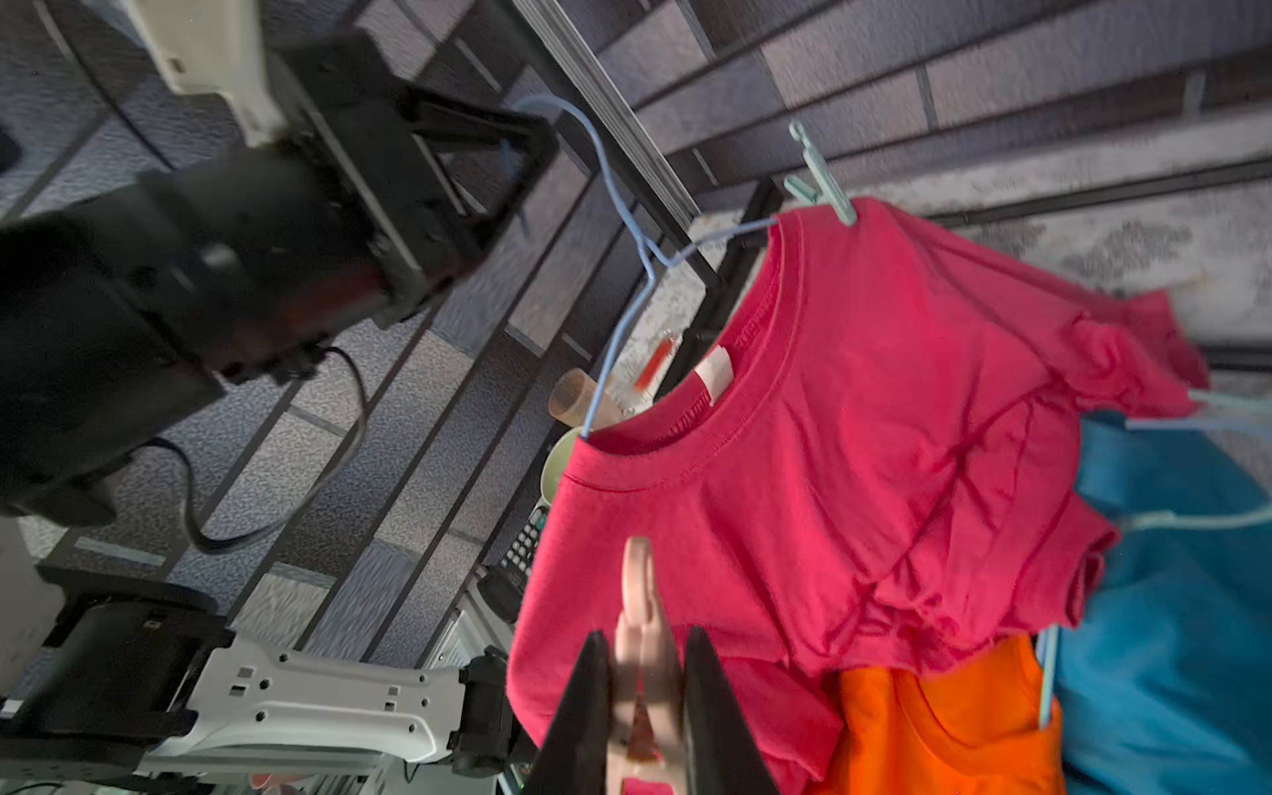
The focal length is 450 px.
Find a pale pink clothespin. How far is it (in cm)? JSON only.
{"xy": [646, 735], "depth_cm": 6.7}
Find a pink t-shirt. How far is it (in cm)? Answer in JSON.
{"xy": [858, 509], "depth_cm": 26.4}
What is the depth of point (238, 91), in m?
0.136
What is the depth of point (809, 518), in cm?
25.7
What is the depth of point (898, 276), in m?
0.271
